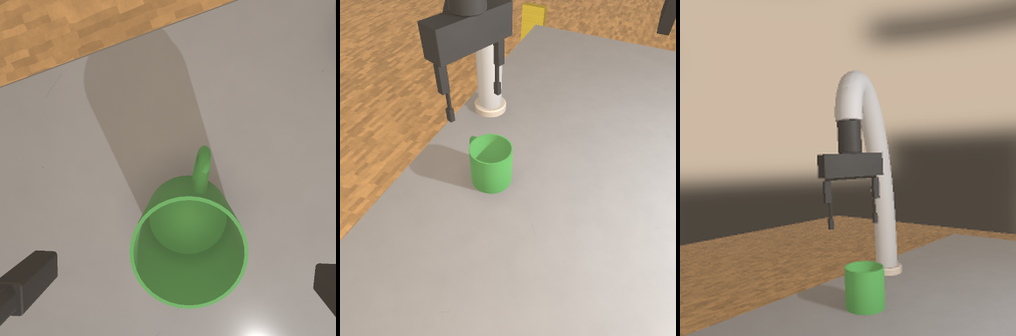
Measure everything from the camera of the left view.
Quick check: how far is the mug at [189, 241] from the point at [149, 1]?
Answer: 94.2 cm.
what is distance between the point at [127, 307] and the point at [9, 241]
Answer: 15.5 cm.
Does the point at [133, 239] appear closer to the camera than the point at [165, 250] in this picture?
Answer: Yes.
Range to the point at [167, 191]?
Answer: 23.4 cm.
